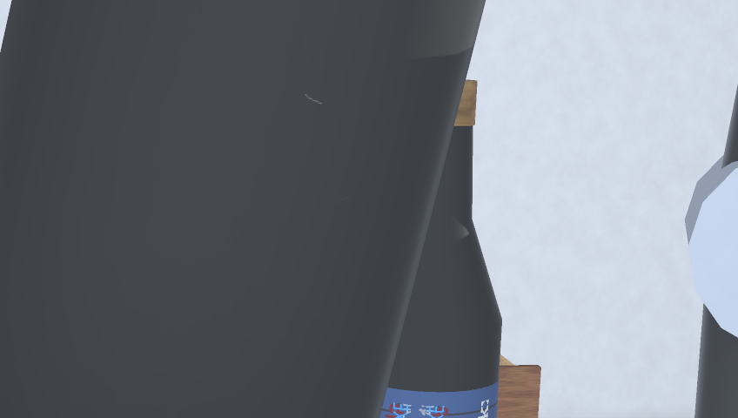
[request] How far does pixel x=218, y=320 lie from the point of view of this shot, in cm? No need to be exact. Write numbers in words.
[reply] twenty centimetres
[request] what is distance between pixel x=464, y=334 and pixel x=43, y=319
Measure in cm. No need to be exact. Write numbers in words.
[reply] thirty-one centimetres
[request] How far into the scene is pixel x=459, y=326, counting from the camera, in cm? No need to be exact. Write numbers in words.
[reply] fifty centimetres
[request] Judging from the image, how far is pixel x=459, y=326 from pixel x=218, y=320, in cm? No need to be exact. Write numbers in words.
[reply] thirty centimetres
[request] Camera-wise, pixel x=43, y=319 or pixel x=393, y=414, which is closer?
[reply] pixel x=43, y=319
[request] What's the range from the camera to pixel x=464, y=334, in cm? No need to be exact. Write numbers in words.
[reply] fifty centimetres
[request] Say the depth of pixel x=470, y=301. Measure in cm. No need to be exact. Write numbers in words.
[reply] fifty centimetres
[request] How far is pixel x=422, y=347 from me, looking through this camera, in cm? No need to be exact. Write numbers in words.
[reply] fifty centimetres
